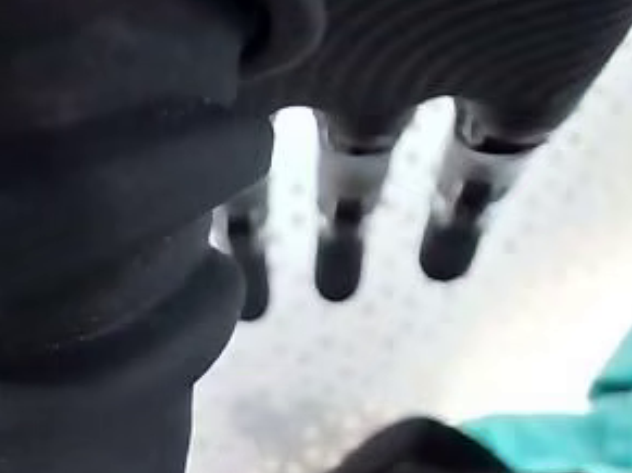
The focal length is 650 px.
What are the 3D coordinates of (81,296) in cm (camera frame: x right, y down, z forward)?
(-2.0, 0.5, 5.4)

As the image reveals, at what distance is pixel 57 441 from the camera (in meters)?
0.06

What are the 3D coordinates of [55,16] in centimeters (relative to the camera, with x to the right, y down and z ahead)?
(-1.8, -1.5, 4.6)

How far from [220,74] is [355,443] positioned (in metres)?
0.18

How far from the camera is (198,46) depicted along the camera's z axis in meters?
0.06

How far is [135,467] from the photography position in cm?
6.4

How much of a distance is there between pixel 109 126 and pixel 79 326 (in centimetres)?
1.7

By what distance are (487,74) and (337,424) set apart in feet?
0.47

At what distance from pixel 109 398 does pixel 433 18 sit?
0.06 metres

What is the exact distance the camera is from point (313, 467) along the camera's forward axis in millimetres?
210

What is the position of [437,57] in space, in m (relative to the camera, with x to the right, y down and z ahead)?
(0.016, -0.023, 0.094)

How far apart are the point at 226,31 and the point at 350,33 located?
31mm

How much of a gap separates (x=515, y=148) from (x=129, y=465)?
8.8 centimetres

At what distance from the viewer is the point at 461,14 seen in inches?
3.44

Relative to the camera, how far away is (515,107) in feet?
0.35

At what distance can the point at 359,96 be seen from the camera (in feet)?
0.33

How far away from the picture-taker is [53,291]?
5.2 cm

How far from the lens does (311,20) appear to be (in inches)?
2.73
